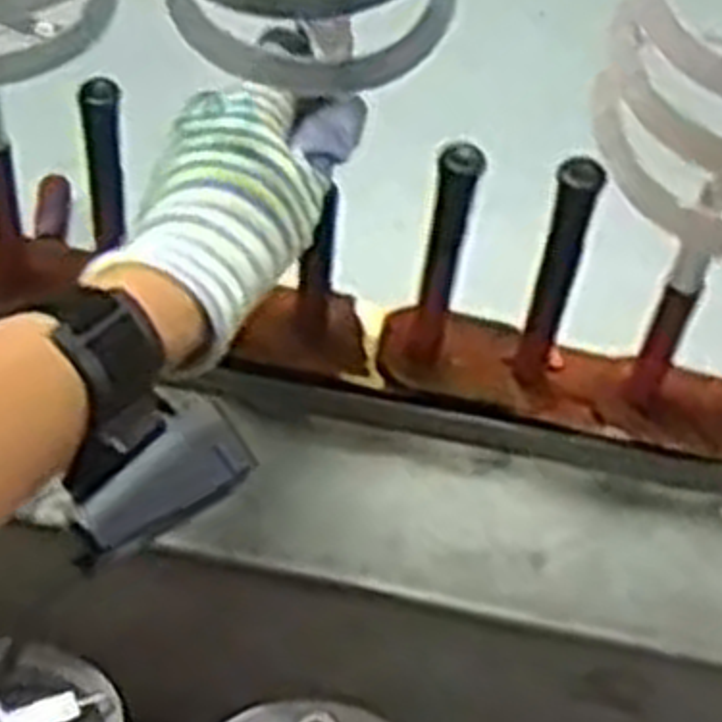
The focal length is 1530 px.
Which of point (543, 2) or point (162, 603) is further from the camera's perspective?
point (543, 2)

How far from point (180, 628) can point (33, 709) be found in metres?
0.079

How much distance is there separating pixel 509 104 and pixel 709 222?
0.501 metres

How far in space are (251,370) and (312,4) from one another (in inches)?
10.29

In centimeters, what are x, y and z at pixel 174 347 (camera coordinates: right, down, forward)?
(-6.8, -0.5, 55.4)

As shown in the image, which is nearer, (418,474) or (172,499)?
(172,499)

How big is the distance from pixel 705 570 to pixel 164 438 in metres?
0.296

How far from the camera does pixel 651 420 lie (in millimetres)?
736

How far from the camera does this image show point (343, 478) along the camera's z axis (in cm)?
74.1

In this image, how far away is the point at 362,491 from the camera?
29.06 inches

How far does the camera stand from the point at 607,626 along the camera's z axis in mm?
699

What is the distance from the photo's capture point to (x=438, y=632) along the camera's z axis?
2.391 ft

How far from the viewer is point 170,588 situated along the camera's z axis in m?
0.724

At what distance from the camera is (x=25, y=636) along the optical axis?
735 millimetres

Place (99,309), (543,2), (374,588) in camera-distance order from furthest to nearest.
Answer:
(543,2) > (374,588) > (99,309)

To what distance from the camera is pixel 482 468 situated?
2.449ft

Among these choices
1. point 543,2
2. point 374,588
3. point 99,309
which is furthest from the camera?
point 543,2

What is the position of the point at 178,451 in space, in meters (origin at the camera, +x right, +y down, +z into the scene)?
(-0.065, 0.032, 0.538)

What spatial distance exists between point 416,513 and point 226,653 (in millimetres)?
126

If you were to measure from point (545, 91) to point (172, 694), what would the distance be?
49.0 cm

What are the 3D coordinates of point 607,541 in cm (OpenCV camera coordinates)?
(11.4, 8.3, 72.2)

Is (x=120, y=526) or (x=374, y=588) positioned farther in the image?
(x=374, y=588)

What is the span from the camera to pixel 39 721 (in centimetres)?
73.7
